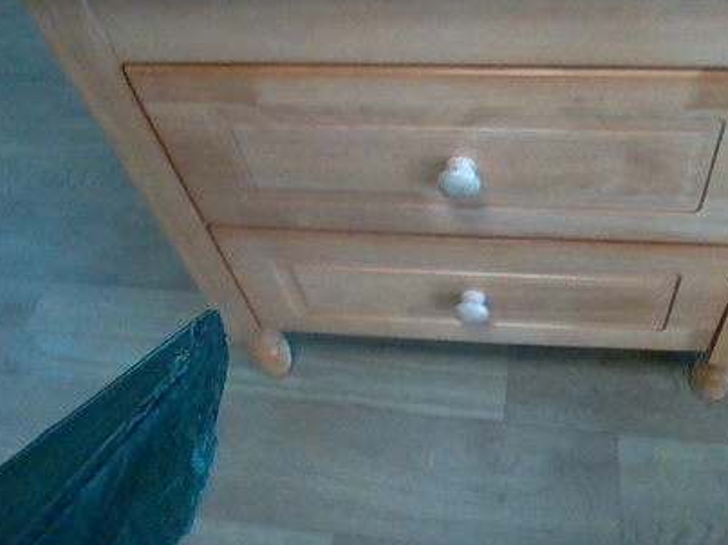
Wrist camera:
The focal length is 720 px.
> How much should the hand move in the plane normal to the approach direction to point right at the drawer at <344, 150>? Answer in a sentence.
To center the drawer at <344, 150> on the tool axis, the gripper moves 7.5 centimetres left and 14.6 centimetres down.
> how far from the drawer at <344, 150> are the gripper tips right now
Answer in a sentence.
The straight-line distance between the gripper tips and the drawer at <344, 150> is 35.8 centimetres.
